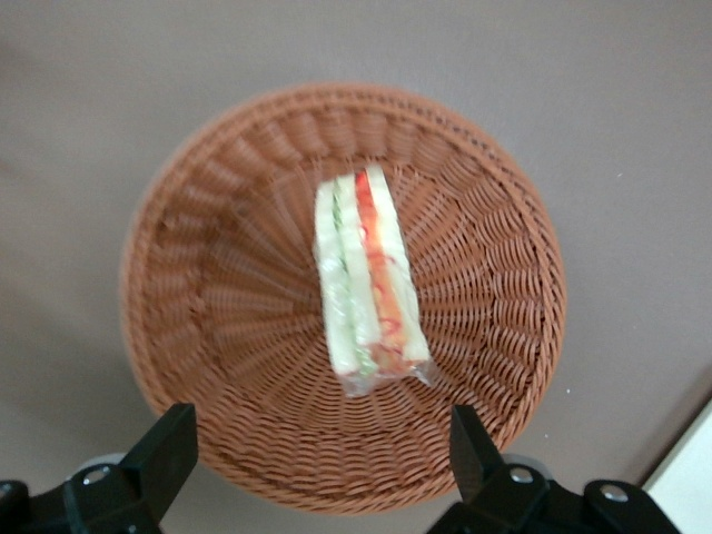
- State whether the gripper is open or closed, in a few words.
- The gripper is open.
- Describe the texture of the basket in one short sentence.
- The basket has a woven, wicker-like texture.
- which of the basket @ column 224, row 335 and the spot at column 511, row 517 does the camera see from farther away
- The basket @ column 224, row 335
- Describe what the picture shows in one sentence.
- A plastic-wrapped sandwich lies in a round reddish-brown woven basket on a grey surface, with two black gripper fingers at the bottom of the view.
